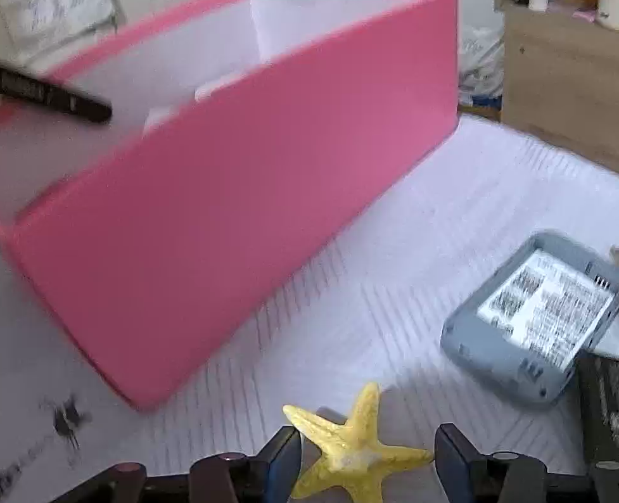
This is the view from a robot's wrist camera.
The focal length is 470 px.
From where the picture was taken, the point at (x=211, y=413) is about 7.5 inches away.
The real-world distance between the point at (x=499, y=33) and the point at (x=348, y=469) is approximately 53.0 inches.
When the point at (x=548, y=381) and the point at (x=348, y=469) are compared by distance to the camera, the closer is the point at (x=348, y=469).
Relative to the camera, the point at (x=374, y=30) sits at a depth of 8.3 inches.
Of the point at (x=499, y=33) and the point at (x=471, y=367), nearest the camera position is the point at (x=471, y=367).
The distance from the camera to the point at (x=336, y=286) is 9.1 inches.
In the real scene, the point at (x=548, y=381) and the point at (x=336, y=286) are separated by 4.4 inches, point to point.
